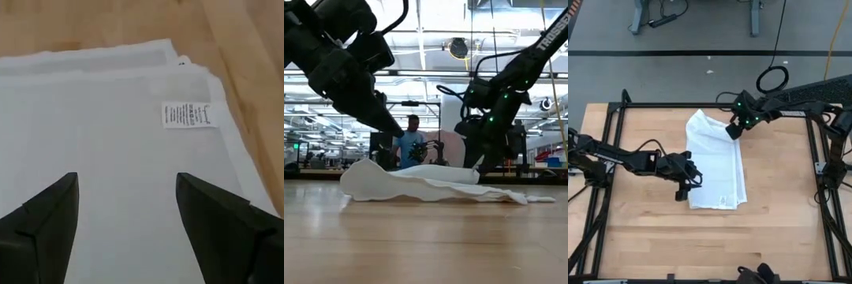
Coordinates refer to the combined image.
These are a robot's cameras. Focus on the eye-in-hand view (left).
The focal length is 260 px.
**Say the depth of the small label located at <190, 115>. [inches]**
8.8

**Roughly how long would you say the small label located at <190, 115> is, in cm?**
4.1

